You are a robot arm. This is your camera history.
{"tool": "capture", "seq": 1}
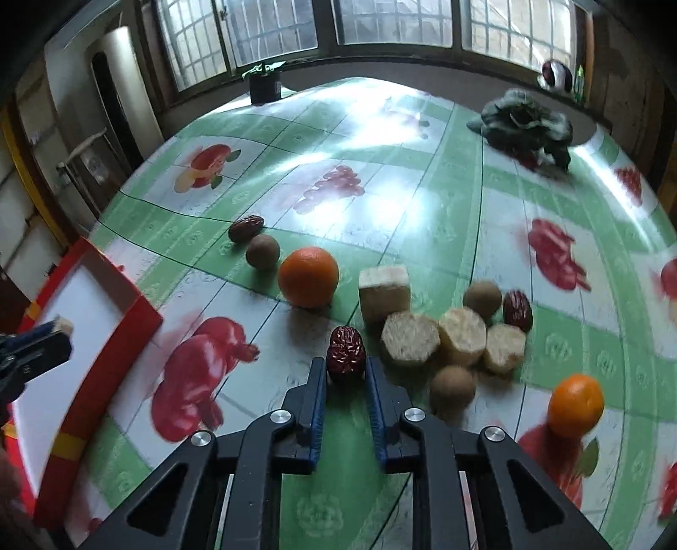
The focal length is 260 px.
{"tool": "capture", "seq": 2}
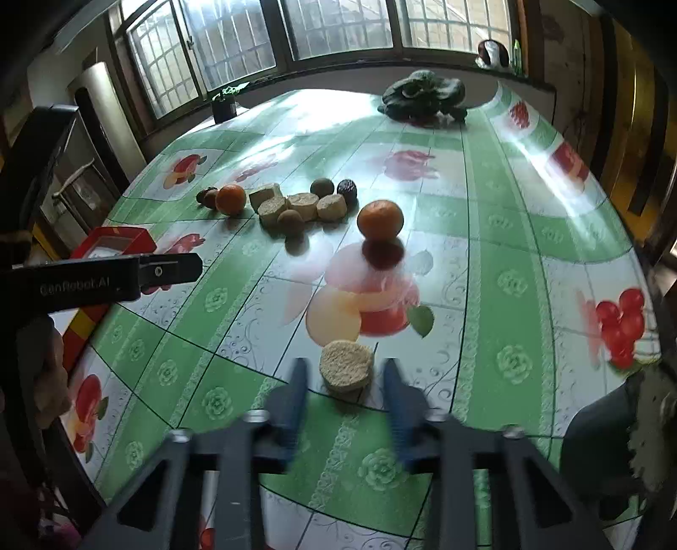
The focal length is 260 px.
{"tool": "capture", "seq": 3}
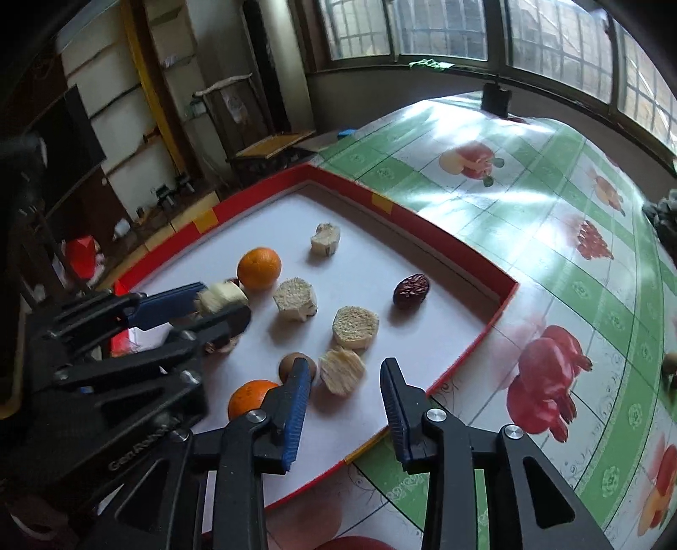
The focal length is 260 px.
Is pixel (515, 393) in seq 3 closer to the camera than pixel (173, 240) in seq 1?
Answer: yep
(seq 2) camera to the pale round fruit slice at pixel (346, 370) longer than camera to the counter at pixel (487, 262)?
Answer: nope
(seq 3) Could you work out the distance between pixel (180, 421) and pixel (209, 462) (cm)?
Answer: 1.6 cm
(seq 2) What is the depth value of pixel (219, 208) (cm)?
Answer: 24.5 cm
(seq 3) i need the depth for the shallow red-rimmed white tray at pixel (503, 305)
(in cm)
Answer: 13.6 cm
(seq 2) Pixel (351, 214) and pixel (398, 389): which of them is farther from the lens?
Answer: pixel (351, 214)
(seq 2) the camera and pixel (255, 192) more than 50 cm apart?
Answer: nope
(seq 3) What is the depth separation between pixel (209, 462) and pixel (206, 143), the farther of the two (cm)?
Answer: 134.6 cm
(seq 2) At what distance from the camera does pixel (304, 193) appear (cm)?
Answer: 22.9 cm
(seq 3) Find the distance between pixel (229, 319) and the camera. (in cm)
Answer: 12.9 cm
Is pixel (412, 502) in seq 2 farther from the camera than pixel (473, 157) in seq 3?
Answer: nope
